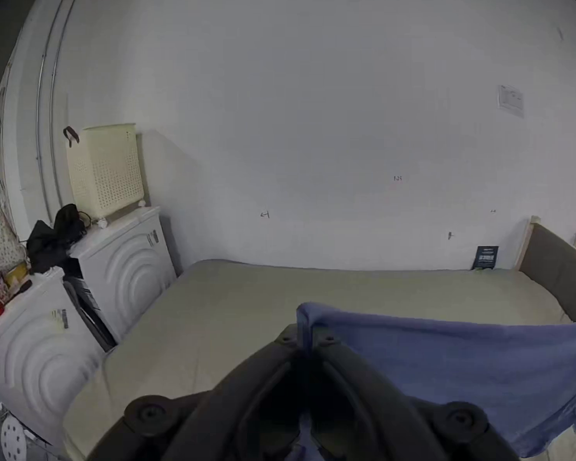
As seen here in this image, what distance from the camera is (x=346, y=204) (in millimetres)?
1003

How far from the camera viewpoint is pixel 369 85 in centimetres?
78.0

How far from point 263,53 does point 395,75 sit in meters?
0.604

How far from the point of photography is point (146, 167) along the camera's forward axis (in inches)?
45.06

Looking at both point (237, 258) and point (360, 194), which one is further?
point (237, 258)

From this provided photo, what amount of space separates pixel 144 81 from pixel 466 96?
1.728 meters

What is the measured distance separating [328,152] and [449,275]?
876 mm

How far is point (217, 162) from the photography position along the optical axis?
105.3 cm

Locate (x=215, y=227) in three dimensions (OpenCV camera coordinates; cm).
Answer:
(-40.3, -1.7, 119.5)

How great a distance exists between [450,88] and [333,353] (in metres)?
1.171

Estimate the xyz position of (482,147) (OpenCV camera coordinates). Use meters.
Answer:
(0.930, -0.420, 0.739)

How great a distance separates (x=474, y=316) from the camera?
2.052 ft

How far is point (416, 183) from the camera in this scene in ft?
2.933

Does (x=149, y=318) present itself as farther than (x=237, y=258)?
No

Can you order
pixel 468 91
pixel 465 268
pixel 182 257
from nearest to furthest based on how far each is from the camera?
1. pixel 468 91
2. pixel 465 268
3. pixel 182 257

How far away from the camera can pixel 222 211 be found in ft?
3.769

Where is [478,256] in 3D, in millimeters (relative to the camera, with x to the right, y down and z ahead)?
(1083, 147, 939)

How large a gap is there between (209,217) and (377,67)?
1.122 meters

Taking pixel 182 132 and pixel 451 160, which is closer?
pixel 451 160

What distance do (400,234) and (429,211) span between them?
0.614 feet

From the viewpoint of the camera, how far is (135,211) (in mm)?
1043

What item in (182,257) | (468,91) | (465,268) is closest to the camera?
(468,91)

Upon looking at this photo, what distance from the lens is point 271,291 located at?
0.951 meters
